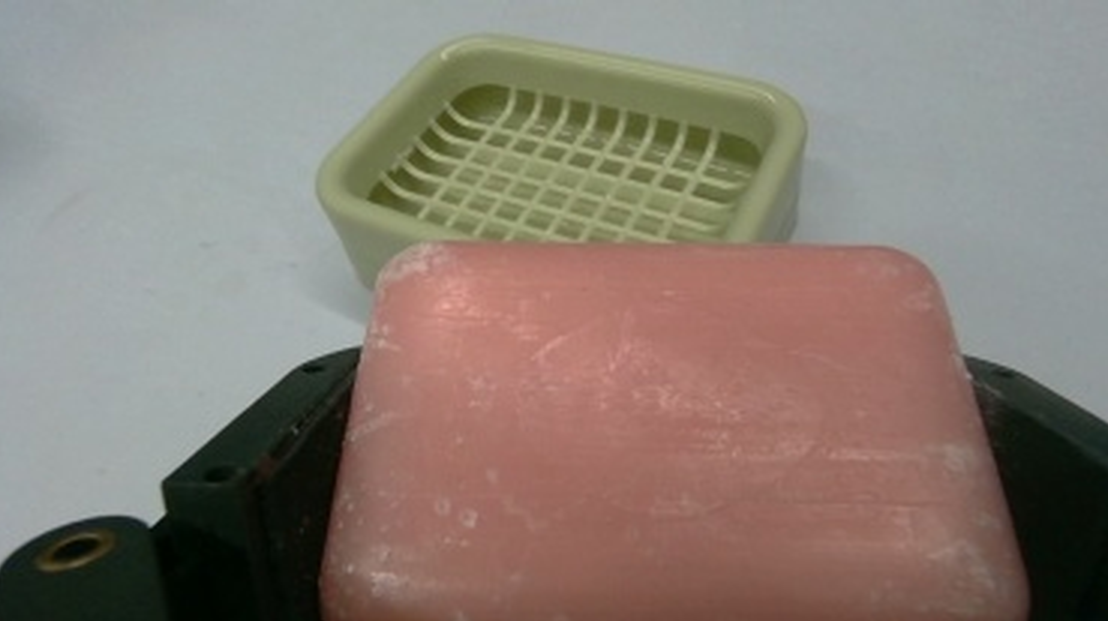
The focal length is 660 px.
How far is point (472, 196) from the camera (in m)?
0.19
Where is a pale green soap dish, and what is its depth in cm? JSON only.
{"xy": [535, 142], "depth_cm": 20.0}
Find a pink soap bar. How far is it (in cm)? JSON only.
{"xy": [668, 475], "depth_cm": 6.8}
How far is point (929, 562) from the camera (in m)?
0.06
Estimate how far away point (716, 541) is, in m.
0.07
